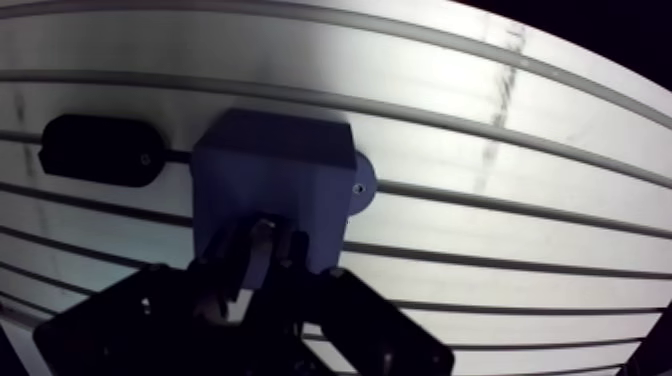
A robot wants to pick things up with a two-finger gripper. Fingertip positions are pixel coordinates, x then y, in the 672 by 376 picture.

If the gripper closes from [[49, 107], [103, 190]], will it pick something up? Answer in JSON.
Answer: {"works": true}

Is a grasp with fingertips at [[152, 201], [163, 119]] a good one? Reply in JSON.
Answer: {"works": false, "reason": "slips"}

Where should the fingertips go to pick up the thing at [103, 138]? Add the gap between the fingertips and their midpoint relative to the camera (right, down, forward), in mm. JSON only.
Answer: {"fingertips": [[78, 87], [91, 196]], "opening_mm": 83, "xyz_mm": [-175, -38, 228]}

